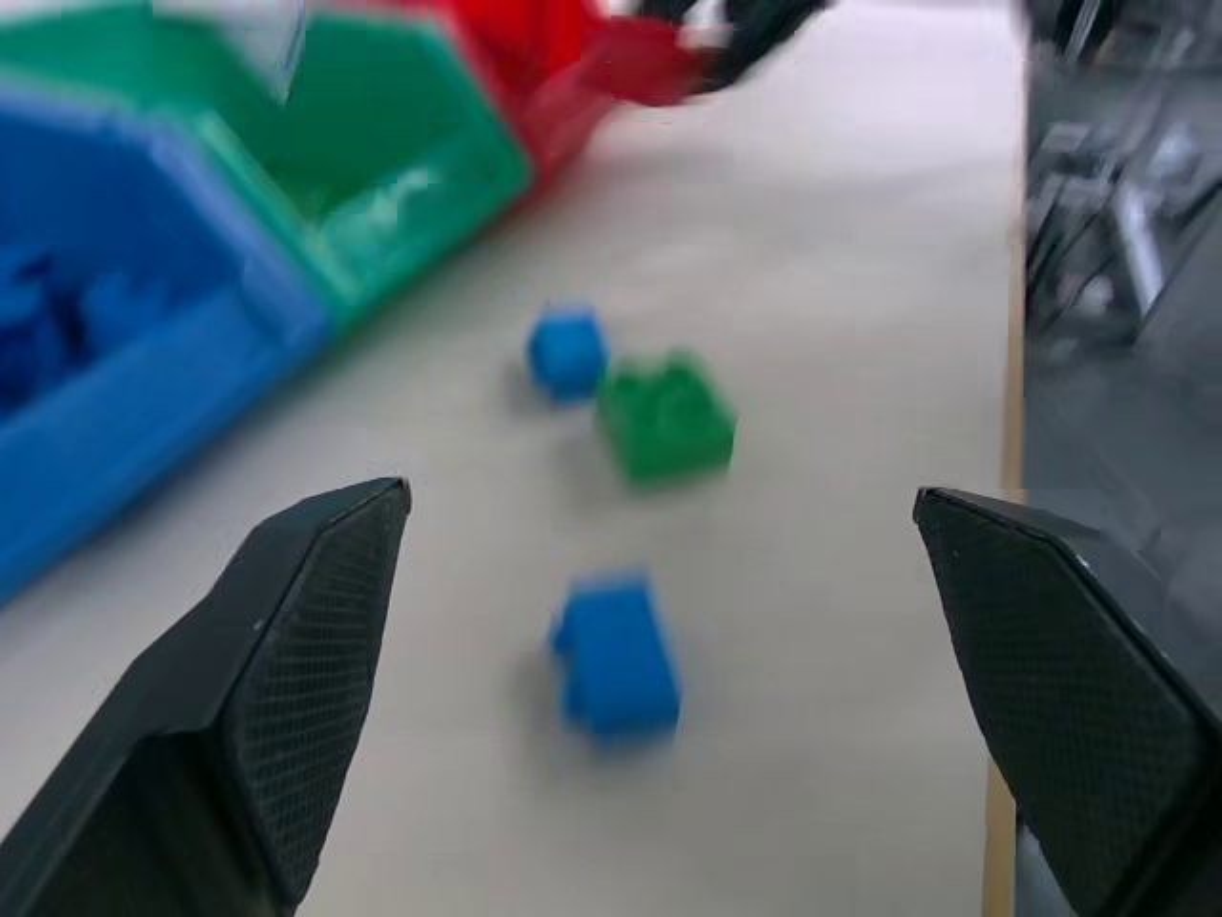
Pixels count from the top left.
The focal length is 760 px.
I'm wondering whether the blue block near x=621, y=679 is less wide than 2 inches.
Yep.
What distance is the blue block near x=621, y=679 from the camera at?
~6.2 inches.
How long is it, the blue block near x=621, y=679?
~1.4 inches.
